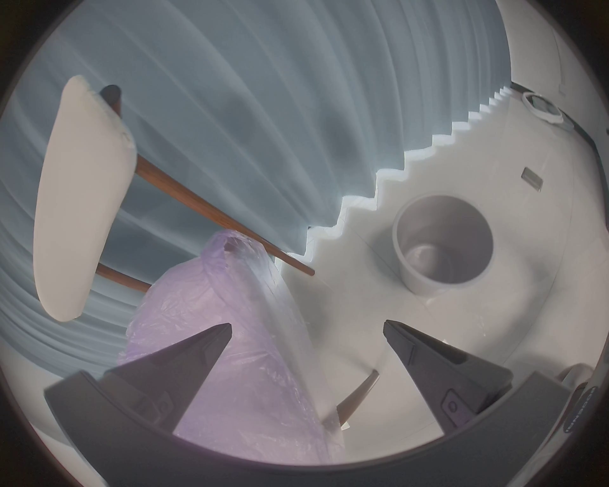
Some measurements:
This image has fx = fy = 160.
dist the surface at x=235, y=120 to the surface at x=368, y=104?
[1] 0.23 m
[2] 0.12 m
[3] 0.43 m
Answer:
3
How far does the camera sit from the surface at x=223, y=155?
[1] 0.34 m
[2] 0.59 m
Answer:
1
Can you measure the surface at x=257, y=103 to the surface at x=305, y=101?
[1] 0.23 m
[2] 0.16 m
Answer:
2
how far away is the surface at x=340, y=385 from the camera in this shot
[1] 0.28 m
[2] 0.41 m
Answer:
2
